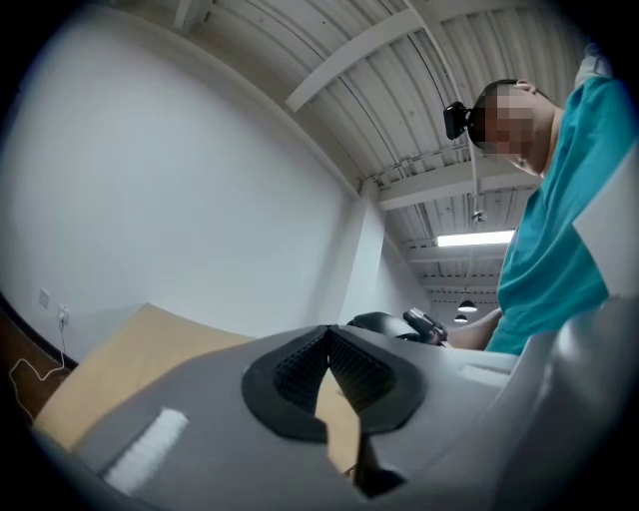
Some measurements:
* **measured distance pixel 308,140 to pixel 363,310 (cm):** 172
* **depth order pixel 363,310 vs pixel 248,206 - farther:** pixel 363,310
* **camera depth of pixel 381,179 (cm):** 172
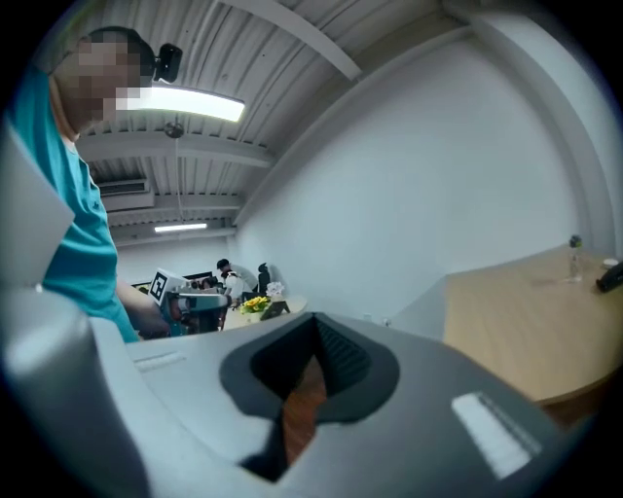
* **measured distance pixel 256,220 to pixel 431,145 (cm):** 265
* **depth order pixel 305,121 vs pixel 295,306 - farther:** pixel 305,121
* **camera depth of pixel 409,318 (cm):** 96
